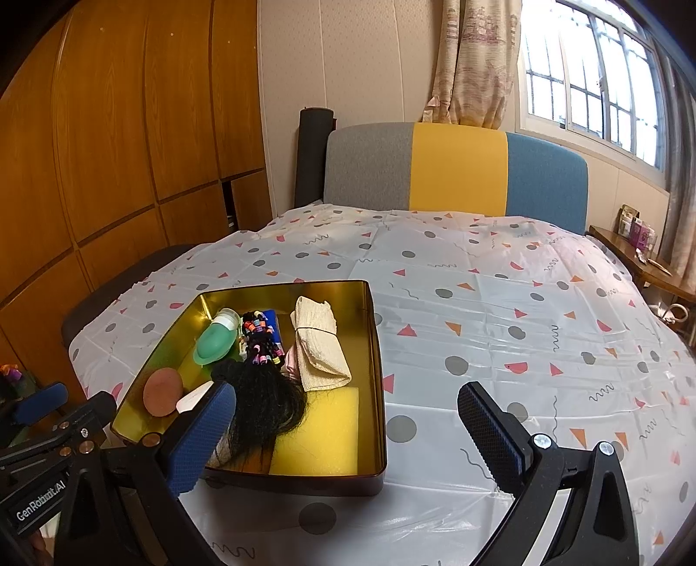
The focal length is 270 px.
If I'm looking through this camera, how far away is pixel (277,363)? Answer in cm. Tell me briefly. 26.6 cm from the camera.
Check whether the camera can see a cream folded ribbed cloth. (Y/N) Y
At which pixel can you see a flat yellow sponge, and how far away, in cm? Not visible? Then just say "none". (322,435), 20.3 cm
